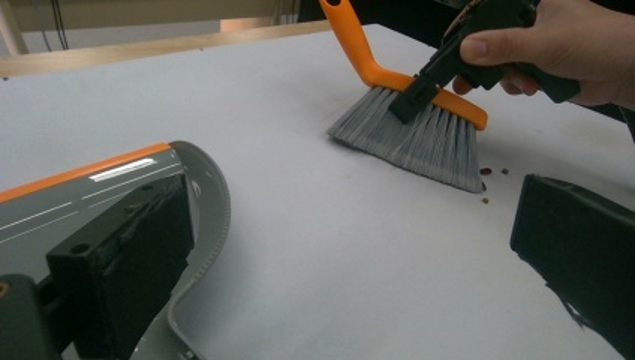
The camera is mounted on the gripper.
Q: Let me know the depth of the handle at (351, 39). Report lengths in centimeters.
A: about 28.6 cm
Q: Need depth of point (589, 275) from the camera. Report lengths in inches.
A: about 2.8 in
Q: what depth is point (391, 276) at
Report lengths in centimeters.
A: about 20.1 cm
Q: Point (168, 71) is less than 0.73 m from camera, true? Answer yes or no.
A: yes
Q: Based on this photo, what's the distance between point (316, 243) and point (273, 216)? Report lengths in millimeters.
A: about 36 mm
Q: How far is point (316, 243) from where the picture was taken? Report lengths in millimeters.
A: about 212 mm
